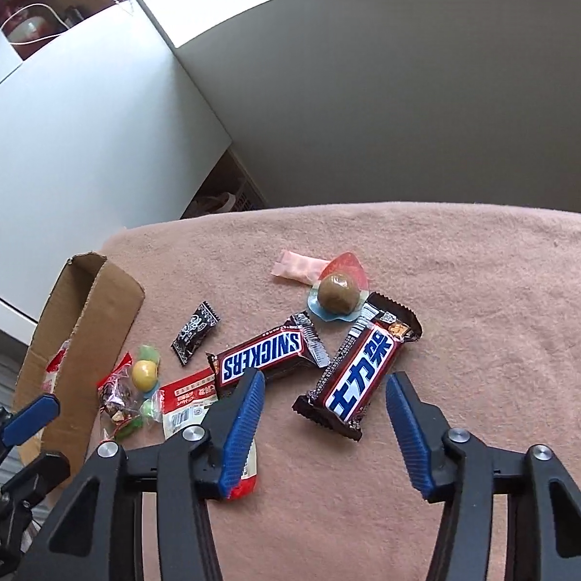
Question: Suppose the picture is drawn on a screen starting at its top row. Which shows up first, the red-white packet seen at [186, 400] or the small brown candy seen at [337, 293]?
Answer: the small brown candy

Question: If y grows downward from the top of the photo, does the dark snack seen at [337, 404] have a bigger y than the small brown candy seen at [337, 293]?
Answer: yes

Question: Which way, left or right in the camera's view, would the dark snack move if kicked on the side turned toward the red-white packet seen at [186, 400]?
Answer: right

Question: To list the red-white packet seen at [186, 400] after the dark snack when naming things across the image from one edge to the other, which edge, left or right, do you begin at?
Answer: right

